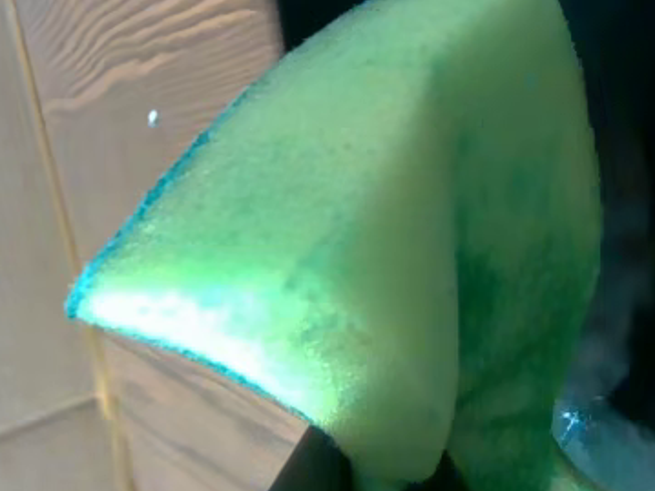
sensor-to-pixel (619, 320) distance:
13.1 cm
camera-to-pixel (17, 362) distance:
57.7 cm
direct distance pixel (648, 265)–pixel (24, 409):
60.3 cm
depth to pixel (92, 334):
60.7 cm
